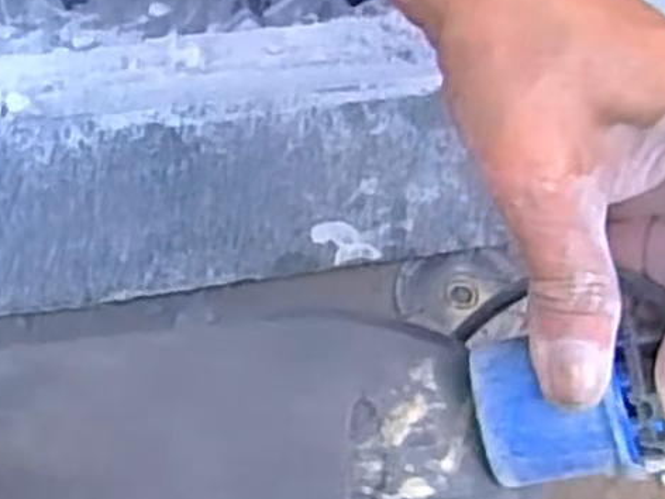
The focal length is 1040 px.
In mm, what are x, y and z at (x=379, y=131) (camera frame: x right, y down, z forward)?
(39, -97, 862)

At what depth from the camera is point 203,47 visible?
864 millimetres

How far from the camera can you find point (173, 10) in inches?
32.94

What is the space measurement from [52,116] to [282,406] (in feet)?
1.805

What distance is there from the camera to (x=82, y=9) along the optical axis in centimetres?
80.5

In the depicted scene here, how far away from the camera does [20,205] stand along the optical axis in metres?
0.806

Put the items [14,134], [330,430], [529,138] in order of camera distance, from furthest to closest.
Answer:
1. [14,134]
2. [330,430]
3. [529,138]

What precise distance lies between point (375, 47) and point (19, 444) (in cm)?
61.0

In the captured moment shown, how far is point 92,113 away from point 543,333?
23.31 inches

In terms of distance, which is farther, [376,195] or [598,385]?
[376,195]

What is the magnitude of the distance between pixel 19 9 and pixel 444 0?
1.890 ft

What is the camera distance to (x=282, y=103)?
33.10 inches

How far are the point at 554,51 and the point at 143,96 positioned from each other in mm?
587

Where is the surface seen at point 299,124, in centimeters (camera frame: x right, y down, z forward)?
(-2.7, -10.2, 84.7)

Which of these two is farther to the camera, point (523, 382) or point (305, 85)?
point (305, 85)

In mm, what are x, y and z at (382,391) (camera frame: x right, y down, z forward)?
(15, 43, 321)

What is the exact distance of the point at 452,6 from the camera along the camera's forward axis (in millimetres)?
296

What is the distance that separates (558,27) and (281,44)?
615mm

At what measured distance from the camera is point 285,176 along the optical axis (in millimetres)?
854

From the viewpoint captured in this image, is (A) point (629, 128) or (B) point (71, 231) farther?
(B) point (71, 231)

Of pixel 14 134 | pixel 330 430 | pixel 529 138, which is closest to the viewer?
pixel 529 138

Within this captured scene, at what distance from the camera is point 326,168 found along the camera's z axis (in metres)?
0.860

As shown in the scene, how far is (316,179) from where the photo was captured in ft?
2.822
